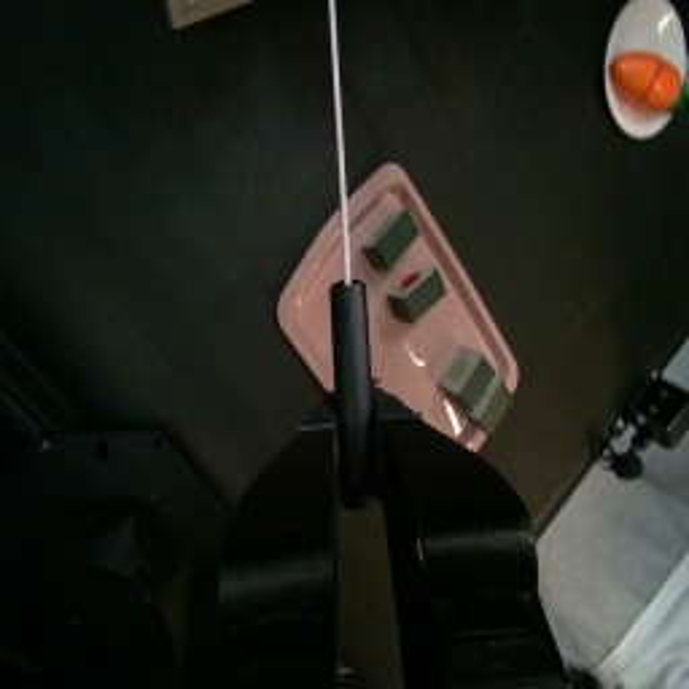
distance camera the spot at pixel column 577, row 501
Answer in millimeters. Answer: 467 millimetres
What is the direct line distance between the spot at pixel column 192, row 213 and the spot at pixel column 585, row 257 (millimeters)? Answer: 358 millimetres
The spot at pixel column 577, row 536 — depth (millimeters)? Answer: 478 millimetres
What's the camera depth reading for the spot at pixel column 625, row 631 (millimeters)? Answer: 529 millimetres
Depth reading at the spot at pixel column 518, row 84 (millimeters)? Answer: 365 millimetres
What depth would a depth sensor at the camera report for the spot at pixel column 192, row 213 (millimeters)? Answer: 325 millimetres
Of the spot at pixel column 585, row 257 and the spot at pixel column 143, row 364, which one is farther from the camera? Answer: The spot at pixel column 585, row 257
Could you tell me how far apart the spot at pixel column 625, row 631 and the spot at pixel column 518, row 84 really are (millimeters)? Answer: 514 millimetres
